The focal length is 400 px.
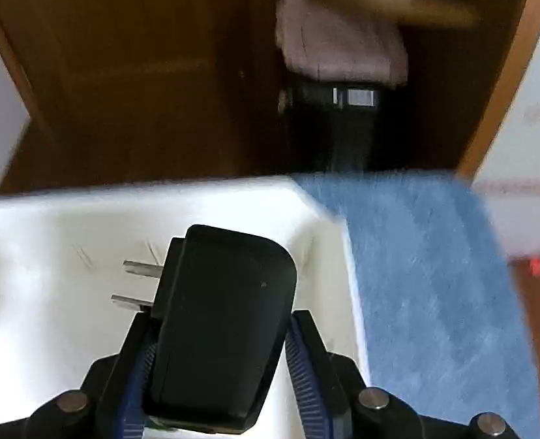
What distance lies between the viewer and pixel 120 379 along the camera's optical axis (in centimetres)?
8.0

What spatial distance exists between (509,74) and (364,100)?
381mm

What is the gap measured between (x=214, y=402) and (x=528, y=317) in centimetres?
114.9

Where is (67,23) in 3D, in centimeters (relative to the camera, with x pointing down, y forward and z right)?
(-60.2, 101.1, -60.1)

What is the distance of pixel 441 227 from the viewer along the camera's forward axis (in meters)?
0.316

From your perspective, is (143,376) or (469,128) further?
(469,128)

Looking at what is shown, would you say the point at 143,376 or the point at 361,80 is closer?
the point at 143,376

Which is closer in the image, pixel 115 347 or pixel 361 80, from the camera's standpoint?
pixel 115 347

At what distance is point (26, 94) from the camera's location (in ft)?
3.924

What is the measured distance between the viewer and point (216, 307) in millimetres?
101

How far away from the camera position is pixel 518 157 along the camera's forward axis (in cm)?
66.8

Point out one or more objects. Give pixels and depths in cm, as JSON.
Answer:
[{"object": "blue cloth", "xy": [420, 279], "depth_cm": 29.0}, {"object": "black power adapter", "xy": [218, 332], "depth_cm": 9.9}]

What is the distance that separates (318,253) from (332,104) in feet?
2.149

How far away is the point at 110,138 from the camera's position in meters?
1.292

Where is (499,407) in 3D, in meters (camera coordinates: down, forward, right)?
(0.132, 0.232, 0.169)

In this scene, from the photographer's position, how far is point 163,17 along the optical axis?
3.420 ft

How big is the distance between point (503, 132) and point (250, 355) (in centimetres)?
69.1

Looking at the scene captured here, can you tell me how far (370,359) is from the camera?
257 mm
